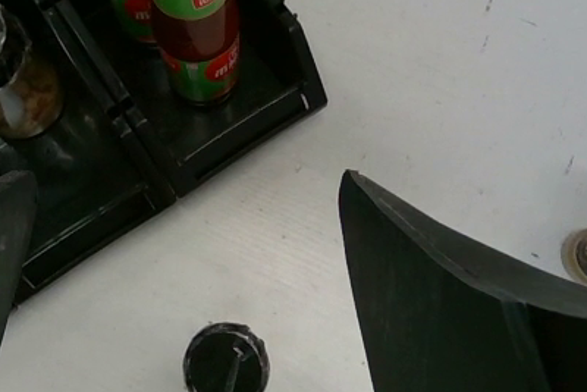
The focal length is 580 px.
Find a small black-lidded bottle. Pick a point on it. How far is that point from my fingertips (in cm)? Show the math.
Where the fingertips would meet: pixel (186, 184), depth ≈ 14.9 cm
Small black-lidded bottle: pixel (228, 367), depth ≈ 27.0 cm
Forward = object depth - fingertip depth = 27.0 - 14.9 = 12.1 cm
Right of the fingertips ≈ 1.5 cm
Down from the fingertips ≈ 10.0 cm
Total distance = √(forward² + right² + down²) = √(12.1² + 1.5² + 10.0²) = 15.8 cm
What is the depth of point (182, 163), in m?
0.364
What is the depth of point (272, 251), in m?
0.389
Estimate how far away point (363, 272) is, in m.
0.127
